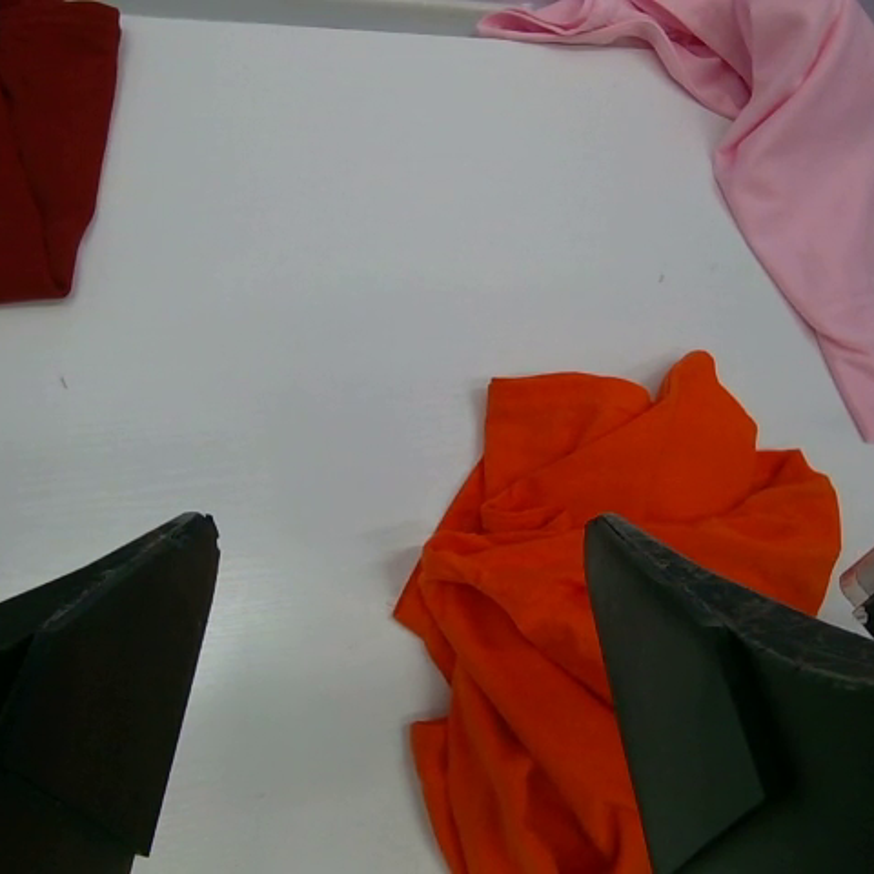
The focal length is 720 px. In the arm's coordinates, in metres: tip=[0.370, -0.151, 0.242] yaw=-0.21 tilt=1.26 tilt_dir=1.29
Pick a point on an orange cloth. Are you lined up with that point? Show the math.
Orange cloth: pixel (523, 765)
Going straight down, the gripper lands at: (320, 635)
Error right in the picture ≈ 0.088 m
Error up in the picture ≈ -0.059 m
Picture right, in the arm's axes = (cos(yaw), sin(yaw)) = (cos(-0.21), sin(-0.21)) = (0.978, -0.208)
Picture up, in the arm's axes = (-sin(yaw), cos(yaw)) = (0.208, 0.978)
Move = error right × picture right + error up × picture up = 0.088 × (0.978, -0.208) + (-0.059) × (0.208, 0.978) = (0.074, -0.076) m
New position = tip + move = (0.370, -0.151) + (0.074, -0.076) = (0.444, -0.227) m
Length of the move = √(0.074² + (-0.076)²) = 0.106 m
Lined up (within 0.02 m)? 0.106 ≥ 0.02, so no
